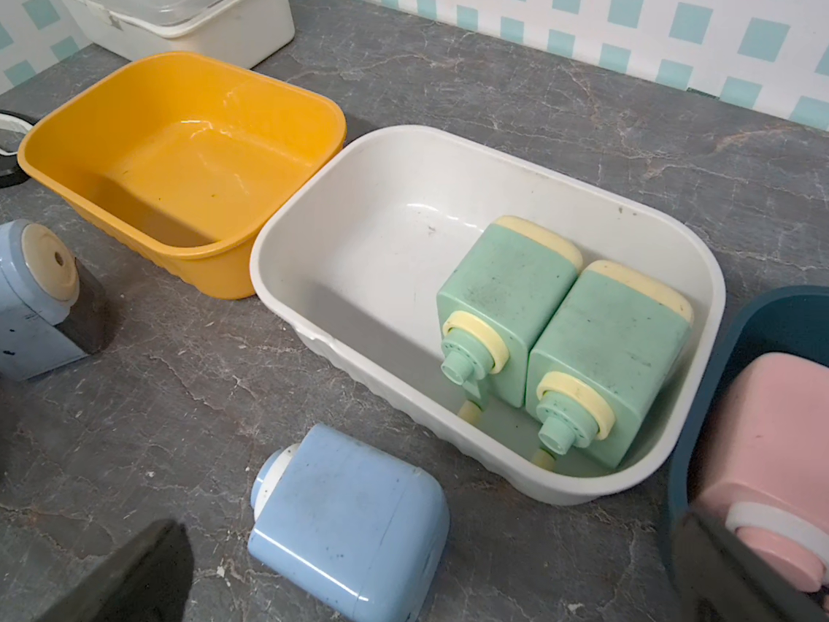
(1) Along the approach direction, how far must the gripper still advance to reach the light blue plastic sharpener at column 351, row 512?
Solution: ~68 mm
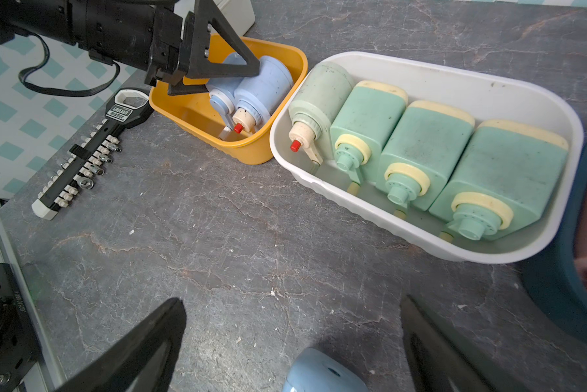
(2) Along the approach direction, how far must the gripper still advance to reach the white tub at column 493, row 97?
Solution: ~166 mm
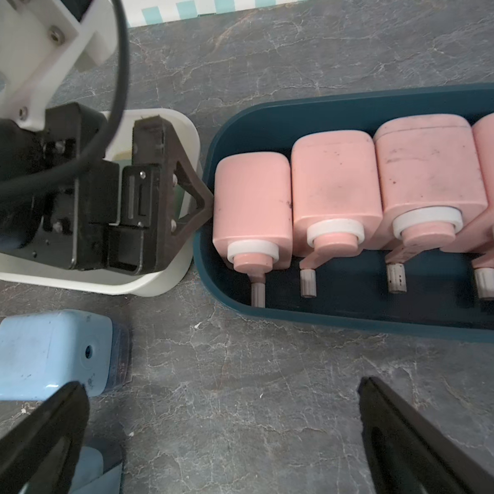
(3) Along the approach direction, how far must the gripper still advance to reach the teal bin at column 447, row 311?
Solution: ~106 mm
